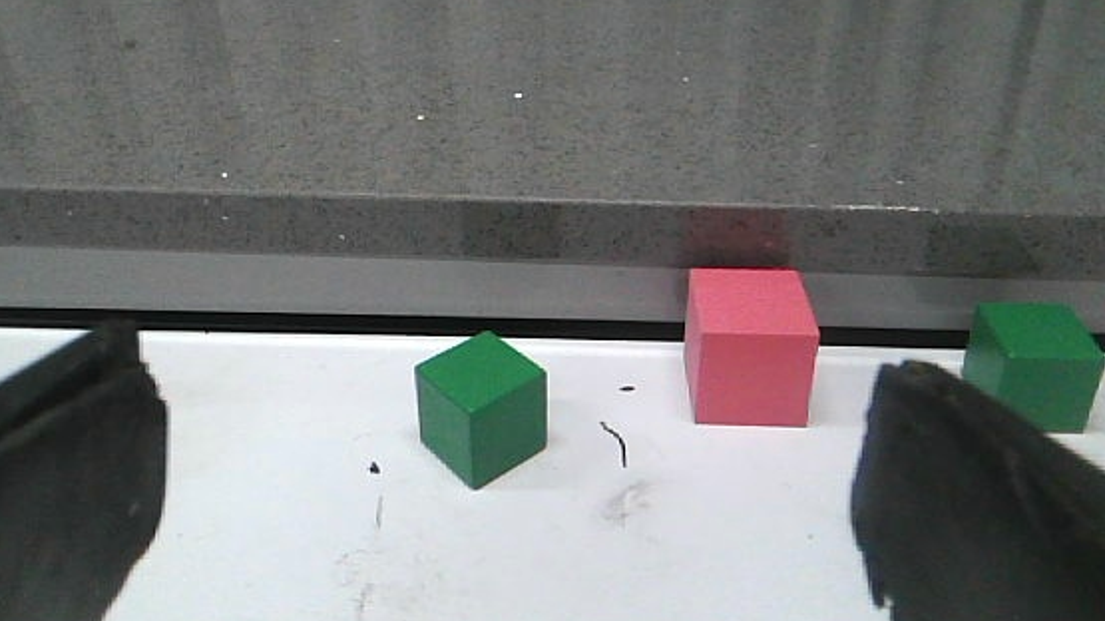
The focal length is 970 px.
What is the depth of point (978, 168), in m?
0.576
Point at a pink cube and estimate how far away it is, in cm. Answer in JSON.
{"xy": [753, 339], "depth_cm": 49.1}
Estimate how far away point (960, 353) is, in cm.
57.2
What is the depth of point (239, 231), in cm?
56.7
